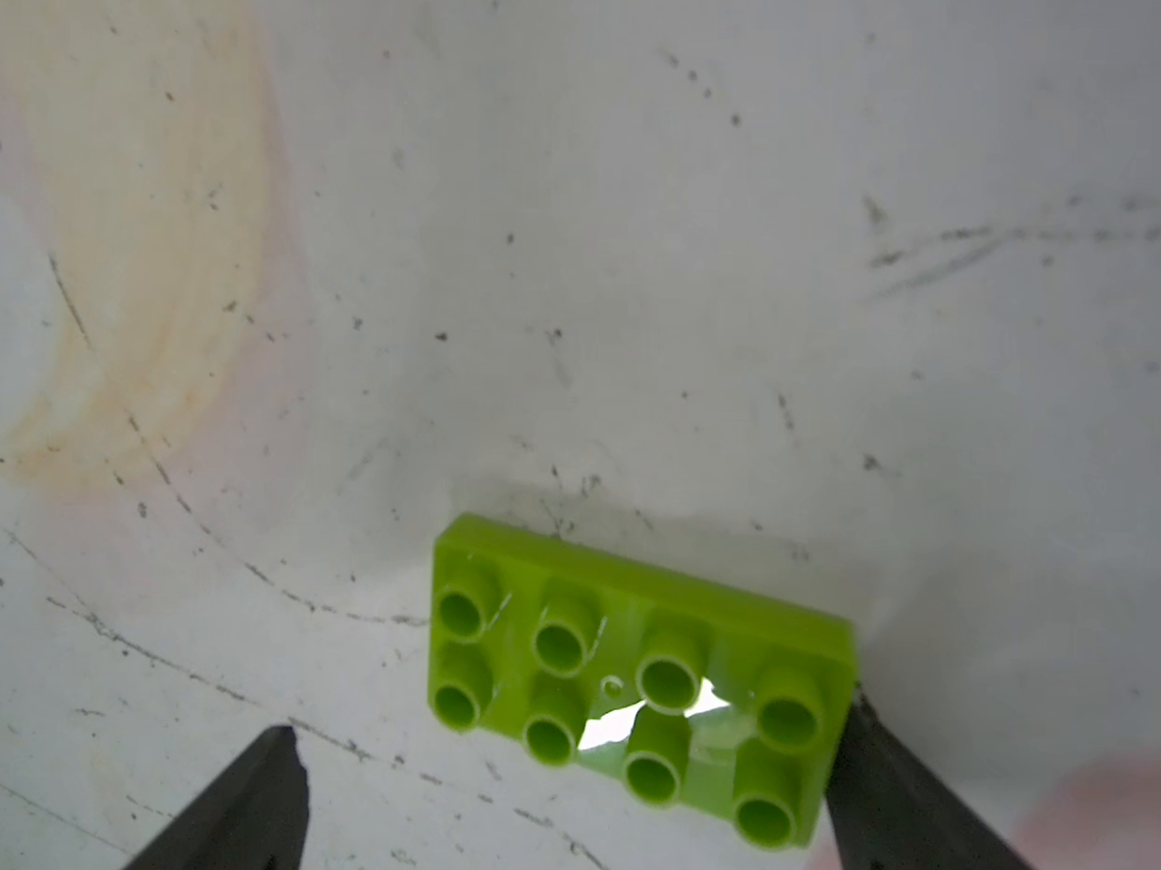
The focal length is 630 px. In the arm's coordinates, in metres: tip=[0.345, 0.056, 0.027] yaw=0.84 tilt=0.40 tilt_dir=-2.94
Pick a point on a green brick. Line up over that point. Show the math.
Green brick: pixel (571, 634)
Going straight down, the gripper lands at: (569, 745)
Offset right in the image: about -0.001 m
Offset up in the image: about 0.016 m
Image right, in the arm's axes = (cos(yaw), sin(yaw)) = (cos(0.84), sin(0.84)) = (0.667, 0.745)
Image up, in the arm's axes = (-sin(yaw), cos(yaw)) = (-0.745, 0.667)
Move = offset right * image right + offset up * image up = -0.001 * (0.667, 0.745) + 0.016 * (-0.745, 0.667) = (-0.013, 0.010) m
New position = tip + move = (0.345, 0.056) + (-0.013, 0.010) = (0.332, 0.066) m
Length of the move = sqrt((-0.013)^2 + 0.010^2) = 0.016 m
Lined up before the move (within 0.02 m)? 0.016 < 0.02, so yes
